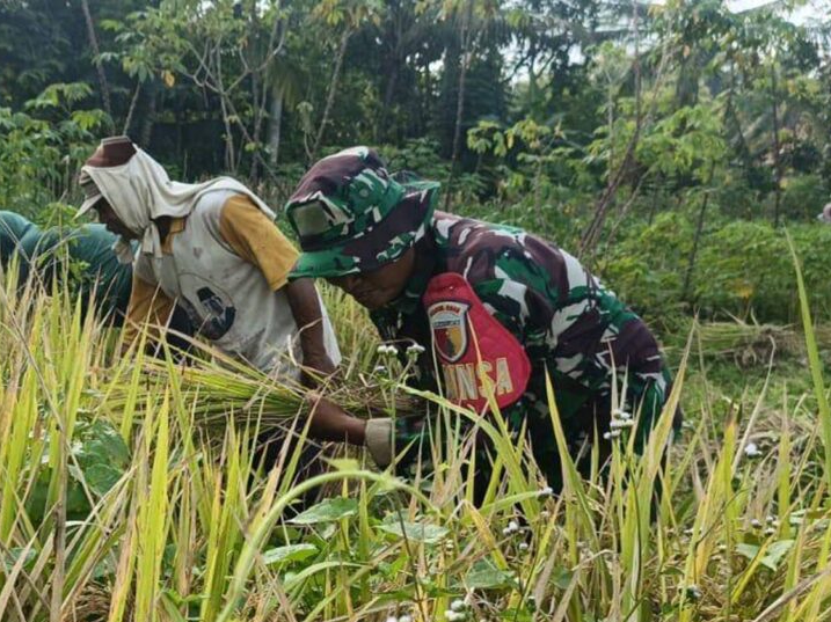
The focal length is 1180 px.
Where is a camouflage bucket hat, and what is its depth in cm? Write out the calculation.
Pixel: (356, 214)
Edge pixels: (298, 235), (438, 187)
Apparent span = sqrt((438 - 298)^2 + (235 - 187)^2) = 148 px
Real span ≈ 30.4 cm
Distance from the camera = focal length * real span / apparent span = 1180 * 30.4 / 148 = 242.4 cm
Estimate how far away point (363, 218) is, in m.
2.403
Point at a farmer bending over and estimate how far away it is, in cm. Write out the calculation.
Pixel: (478, 311)
Edge pixels: (297, 194), (653, 425)
Apparent span = sqrt((653 - 297)^2 + (425 - 194)^2) = 424 px
Real span ≈ 88.0 cm
Distance from the camera = focal length * real span / apparent span = 1180 * 88.0 / 424 = 244.9 cm
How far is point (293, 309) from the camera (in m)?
3.165
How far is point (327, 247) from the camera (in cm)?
242.6
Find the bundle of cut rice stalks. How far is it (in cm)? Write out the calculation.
Pixel: (238, 393)
Edge pixels: (95, 386), (422, 404)
Apparent span = sqrt((422 - 95)^2 + (404 - 386)^2) = 327 px
Real span ≈ 70.1 cm
Distance from the camera = focal length * real span / apparent span = 1180 * 70.1 / 327 = 253.0 cm
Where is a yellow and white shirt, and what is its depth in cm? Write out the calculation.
Pixel: (226, 283)
Edge pixels: (169, 233), (336, 360)
Apparent span = sqrt((336 - 169)^2 + (360 - 233)^2) = 210 px
Real span ≈ 57.0 cm
Distance from the camera = focal length * real span / apparent span = 1180 * 57.0 / 210 = 320.3 cm
